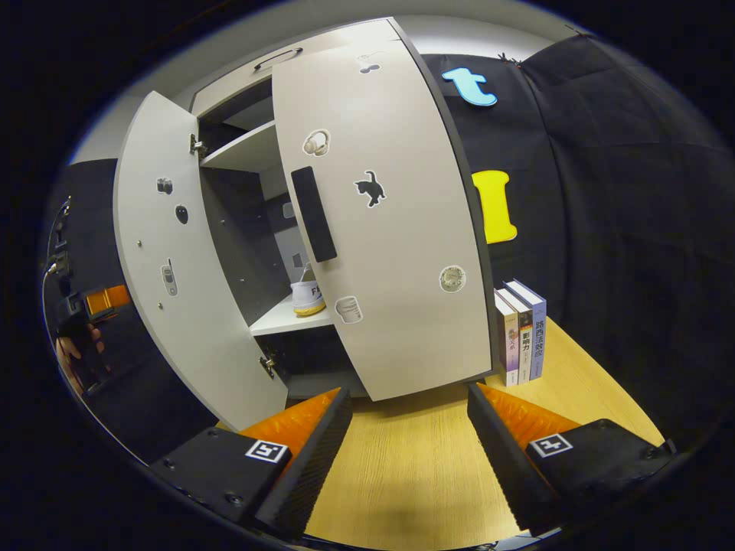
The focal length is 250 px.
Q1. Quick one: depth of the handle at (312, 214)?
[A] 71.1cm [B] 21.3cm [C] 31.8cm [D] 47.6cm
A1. C

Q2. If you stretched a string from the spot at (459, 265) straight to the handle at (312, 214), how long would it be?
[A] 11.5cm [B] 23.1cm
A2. B

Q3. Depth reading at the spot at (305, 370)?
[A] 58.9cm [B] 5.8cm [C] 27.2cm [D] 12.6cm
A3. A

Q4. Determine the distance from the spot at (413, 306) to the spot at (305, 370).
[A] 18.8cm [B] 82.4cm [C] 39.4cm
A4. C

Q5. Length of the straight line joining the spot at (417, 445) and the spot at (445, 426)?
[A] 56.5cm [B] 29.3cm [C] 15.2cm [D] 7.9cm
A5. D

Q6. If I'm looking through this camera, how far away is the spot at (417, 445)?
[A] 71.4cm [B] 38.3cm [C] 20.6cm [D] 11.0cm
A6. B

